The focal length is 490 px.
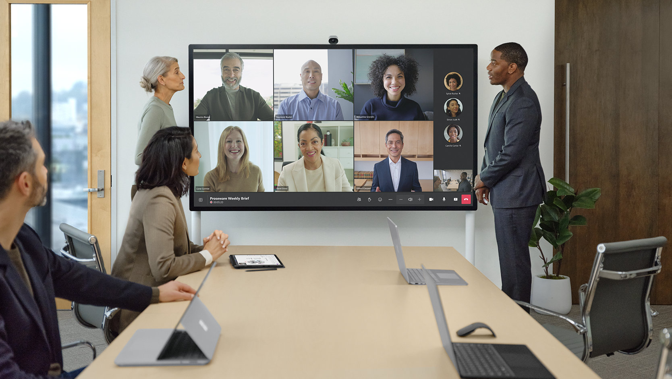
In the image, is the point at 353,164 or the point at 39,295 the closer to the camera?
the point at 39,295

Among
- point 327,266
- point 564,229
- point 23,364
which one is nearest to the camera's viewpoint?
point 23,364

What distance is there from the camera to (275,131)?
396 cm

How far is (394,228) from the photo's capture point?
7.15ft

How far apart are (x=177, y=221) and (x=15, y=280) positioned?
101cm

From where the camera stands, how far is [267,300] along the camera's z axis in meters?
1.79

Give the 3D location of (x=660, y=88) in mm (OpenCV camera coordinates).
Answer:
(2721, -851, 4148)

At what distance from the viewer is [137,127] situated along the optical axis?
165 inches

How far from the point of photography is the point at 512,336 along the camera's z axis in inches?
54.8

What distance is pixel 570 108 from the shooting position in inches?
163

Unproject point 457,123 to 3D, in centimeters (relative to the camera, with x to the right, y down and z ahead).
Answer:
(97, -52, 391)

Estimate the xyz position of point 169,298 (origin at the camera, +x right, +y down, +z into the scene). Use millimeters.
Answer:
(-589, 385, 1744)

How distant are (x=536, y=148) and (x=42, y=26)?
4.14m

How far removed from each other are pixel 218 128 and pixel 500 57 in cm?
223

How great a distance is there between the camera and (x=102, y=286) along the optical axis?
5.65 feet

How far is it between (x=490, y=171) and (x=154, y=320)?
268 cm

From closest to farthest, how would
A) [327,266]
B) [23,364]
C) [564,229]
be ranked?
[23,364] < [327,266] < [564,229]

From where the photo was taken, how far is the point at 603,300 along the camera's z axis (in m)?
2.01

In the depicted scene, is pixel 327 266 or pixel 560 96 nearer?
pixel 327 266

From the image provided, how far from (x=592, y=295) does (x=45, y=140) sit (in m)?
4.26

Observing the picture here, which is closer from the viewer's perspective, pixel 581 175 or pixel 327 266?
pixel 327 266

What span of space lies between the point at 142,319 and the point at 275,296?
482 mm

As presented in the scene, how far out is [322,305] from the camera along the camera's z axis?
1.73 meters
